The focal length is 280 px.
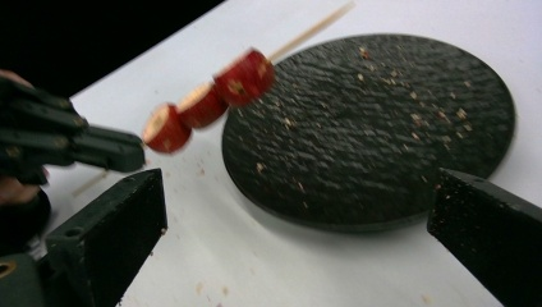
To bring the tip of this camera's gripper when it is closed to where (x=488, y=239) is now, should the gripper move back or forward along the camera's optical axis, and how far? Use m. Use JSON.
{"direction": "back", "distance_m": 0.044}

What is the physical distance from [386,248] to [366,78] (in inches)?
5.90

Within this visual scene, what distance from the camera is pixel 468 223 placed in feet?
0.243

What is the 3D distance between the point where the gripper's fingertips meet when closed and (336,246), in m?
0.085

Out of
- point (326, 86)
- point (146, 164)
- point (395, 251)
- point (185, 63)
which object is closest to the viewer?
point (395, 251)

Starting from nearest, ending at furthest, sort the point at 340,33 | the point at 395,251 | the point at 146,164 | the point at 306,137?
1. the point at 395,251
2. the point at 306,137
3. the point at 146,164
4. the point at 340,33

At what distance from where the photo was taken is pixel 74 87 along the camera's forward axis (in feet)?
2.157

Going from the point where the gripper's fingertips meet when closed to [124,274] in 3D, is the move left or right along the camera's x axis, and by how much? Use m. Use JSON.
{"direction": "left", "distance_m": 0.045}

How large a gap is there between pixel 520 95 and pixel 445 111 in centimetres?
6.2

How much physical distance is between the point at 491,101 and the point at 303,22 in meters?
0.265

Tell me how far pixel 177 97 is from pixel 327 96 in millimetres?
199

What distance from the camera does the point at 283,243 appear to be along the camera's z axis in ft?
0.604

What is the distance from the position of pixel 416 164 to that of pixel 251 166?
113 millimetres

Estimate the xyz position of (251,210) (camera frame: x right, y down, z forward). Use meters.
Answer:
(-0.014, 0.043, 0.209)

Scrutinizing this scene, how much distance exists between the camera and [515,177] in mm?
167

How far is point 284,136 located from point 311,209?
79mm

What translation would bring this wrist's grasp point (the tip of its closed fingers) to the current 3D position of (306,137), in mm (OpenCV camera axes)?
(20, -19, 114)

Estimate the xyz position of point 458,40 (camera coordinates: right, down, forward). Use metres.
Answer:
(0.177, -0.107, 0.260)

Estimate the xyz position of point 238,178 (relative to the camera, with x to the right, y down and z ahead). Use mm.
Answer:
(-23, 18, 203)

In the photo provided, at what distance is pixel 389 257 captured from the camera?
159mm

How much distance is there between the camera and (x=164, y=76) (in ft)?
1.319

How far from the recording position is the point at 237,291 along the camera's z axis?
0.566 ft

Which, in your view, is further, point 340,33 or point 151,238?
point 340,33

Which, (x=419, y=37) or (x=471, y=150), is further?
(x=419, y=37)

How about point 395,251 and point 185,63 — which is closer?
point 395,251

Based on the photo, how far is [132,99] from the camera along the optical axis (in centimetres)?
38.7

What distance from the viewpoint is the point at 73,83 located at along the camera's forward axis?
654 millimetres
